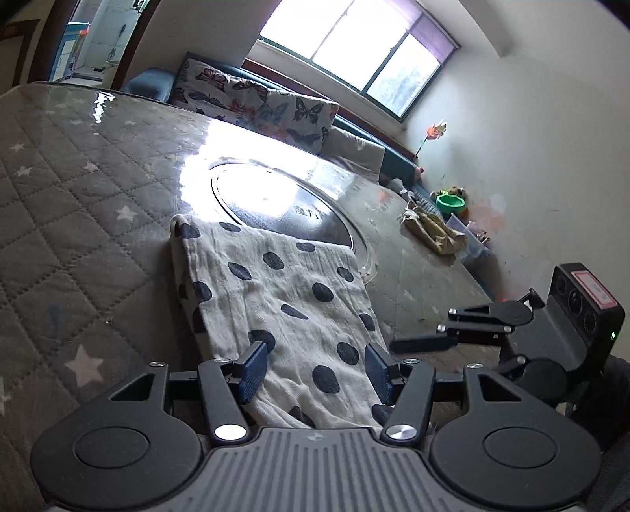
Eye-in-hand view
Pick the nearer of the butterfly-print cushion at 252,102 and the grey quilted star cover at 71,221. The grey quilted star cover.
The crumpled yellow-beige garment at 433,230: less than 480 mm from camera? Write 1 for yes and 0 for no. 0
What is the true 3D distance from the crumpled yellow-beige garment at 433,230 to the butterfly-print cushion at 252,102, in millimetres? 1538 mm.
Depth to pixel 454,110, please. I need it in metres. 2.513 m.
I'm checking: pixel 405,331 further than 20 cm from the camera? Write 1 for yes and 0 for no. 1
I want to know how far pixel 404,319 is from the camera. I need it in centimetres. 37.8 cm.
